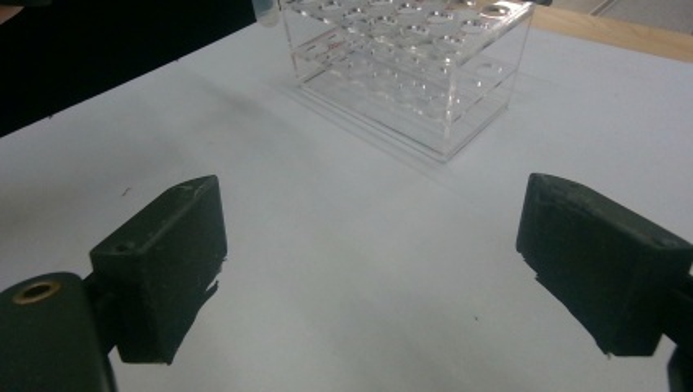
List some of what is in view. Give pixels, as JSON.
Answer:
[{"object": "clear rack", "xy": [407, 64]}]

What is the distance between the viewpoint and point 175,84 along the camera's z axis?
0.333m

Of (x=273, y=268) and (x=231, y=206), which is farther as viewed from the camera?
(x=231, y=206)

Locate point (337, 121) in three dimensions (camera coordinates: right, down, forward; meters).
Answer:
(-0.007, -0.057, 0.272)

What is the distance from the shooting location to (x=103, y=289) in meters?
0.066

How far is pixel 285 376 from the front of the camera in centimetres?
15.5

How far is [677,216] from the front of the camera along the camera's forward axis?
18.8 centimetres

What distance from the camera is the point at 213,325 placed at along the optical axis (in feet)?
0.568

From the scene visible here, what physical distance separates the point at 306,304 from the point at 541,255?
118 millimetres

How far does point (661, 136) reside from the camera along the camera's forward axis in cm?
22.8

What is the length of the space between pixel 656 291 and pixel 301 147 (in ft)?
0.711

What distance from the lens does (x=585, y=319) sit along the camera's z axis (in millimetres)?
77

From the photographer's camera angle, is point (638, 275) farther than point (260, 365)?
No

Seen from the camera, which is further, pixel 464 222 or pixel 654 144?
pixel 654 144

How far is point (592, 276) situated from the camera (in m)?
0.075

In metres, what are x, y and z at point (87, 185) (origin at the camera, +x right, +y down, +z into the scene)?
(-0.183, -0.007, 0.250)

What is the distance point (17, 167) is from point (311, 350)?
276 mm

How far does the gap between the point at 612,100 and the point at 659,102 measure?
0.029 meters
